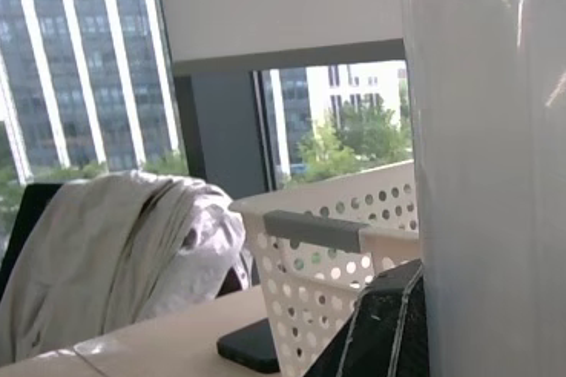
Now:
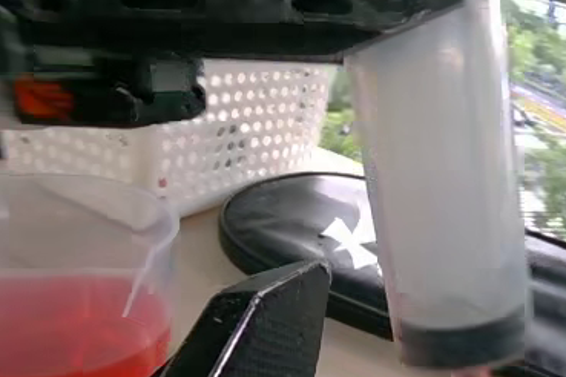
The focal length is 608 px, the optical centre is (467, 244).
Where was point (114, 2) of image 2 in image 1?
moved
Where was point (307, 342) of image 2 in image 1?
on the gripper
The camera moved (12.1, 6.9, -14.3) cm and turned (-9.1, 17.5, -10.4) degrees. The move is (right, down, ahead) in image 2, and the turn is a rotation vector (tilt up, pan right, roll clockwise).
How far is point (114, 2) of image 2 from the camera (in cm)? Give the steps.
Match in image 1: it moved, so can't triangulate
Depth by eye: about 10.5 cm
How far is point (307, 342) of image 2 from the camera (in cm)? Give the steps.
Match in image 1: it moves with the camera, so can't triangulate
Depth by eye: about 9.3 cm
